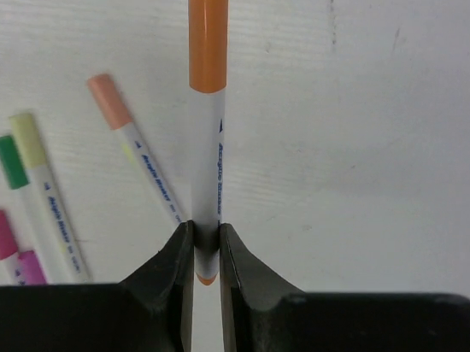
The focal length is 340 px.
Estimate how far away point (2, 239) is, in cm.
21.3
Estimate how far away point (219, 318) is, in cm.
24.8
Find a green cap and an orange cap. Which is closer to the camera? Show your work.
Green cap: pixel (6, 148), depth ≈ 19.5 cm
Orange cap: pixel (208, 3), depth ≈ 9.4 cm
Comparison: 9.4 < 19.5
Closer: orange cap
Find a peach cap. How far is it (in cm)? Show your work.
Location: (102, 88)
Edges: (96, 76), (122, 126)
Span in the image = sqrt((122 - 96)^2 + (126 - 76)^2) = 56 px
Real span ≈ 3.1 cm
Depth = focal length * real span / span in the image = 340 * 3.1 / 56 = 18.8 cm
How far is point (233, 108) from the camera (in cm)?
20.0
